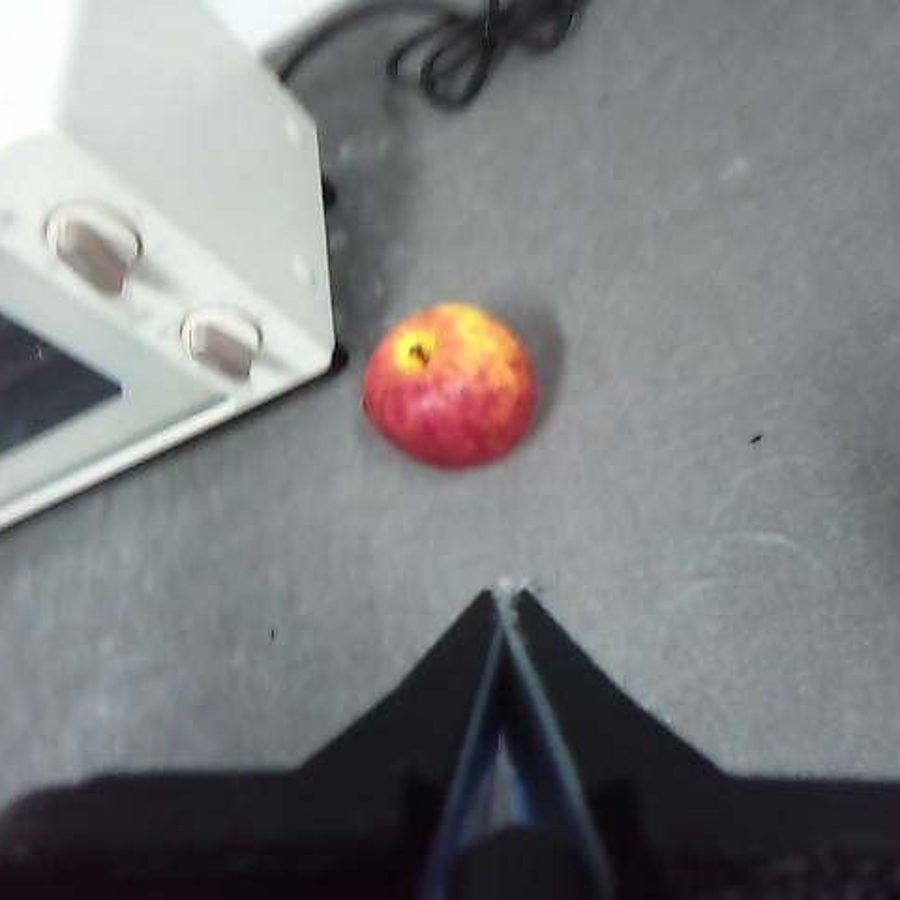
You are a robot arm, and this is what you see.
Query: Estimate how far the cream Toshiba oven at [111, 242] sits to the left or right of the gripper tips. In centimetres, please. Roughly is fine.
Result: 16 centimetres left
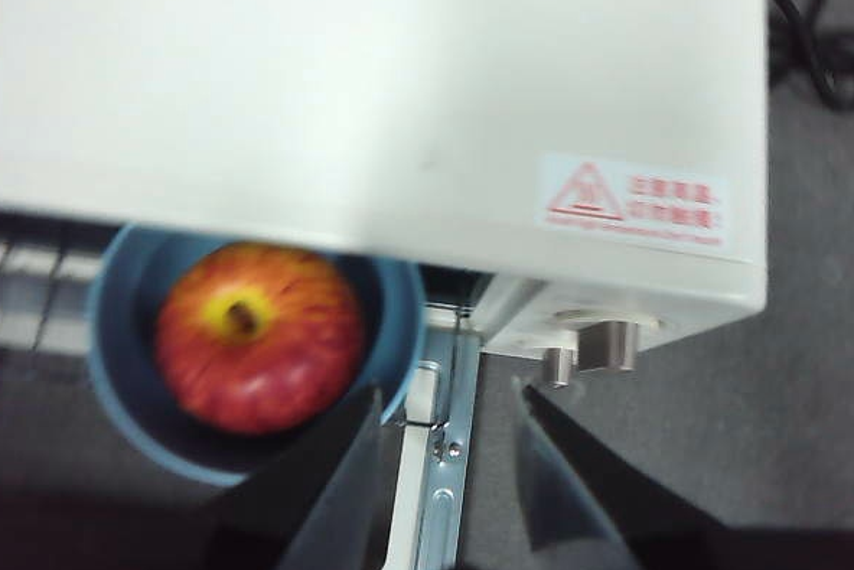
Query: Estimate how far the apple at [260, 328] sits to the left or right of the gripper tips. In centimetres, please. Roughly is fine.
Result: 7 centimetres left
